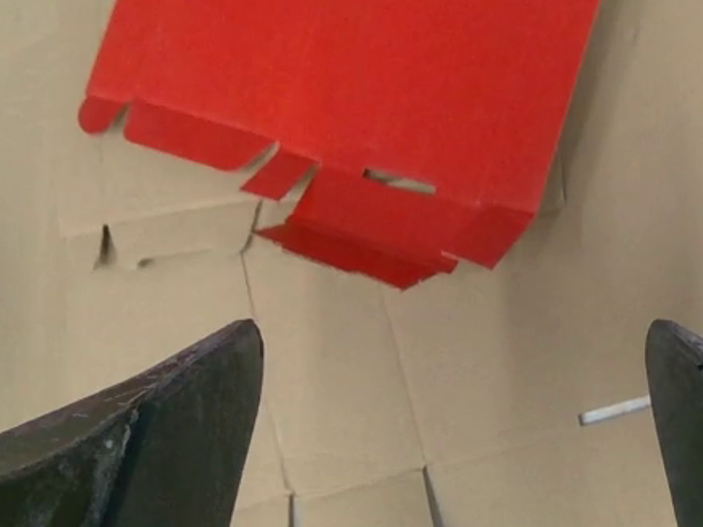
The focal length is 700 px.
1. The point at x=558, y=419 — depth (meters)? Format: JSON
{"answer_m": 0.242}
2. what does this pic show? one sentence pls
A wrist camera view of a red cardboard box or box blank lying on brown cardboard, with the gripper's dark fingers at the lower edges.
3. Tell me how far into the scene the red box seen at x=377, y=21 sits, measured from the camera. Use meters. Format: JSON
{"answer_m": 0.289}
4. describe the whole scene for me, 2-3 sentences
A red, flattened-looking piece of cardboard packaging with cut flaps and a slot lies at the top of the view. Under it are tan cardboard pieces with creases and cut slits. Two dark gripper fingers come in at the lower left and right edges, with a thin whitish strip showing beside the right one.
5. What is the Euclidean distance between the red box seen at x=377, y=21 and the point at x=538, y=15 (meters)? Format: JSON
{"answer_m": 0.070}
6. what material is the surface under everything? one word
Cardboard
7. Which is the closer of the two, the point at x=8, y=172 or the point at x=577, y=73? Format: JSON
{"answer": "point at x=577, y=73"}
